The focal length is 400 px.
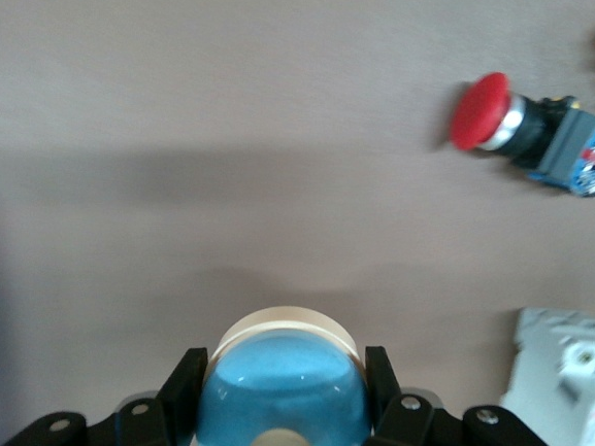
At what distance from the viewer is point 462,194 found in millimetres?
214

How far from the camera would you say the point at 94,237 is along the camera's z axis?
229 mm

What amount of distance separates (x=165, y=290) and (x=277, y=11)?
16.4cm

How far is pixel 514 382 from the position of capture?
9.00 inches

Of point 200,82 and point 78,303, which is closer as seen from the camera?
point 200,82

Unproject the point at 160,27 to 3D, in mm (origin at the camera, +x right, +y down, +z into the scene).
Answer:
(-69, -99, 201)

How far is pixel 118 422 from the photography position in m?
0.108

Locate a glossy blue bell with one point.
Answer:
[284, 397]

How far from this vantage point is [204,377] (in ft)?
0.473

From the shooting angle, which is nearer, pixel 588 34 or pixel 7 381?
pixel 588 34

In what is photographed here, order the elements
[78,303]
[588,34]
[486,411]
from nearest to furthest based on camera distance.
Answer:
[486,411] < [588,34] < [78,303]

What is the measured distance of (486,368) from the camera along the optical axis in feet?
0.775

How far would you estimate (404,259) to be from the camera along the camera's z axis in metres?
0.223

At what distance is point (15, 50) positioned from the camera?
20.7 cm

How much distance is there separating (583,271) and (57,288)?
30.5 centimetres

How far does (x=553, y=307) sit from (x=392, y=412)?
17.1cm

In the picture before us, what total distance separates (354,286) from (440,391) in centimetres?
8.8

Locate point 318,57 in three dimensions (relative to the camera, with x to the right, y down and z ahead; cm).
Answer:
(1.1, -8.4, 20.1)
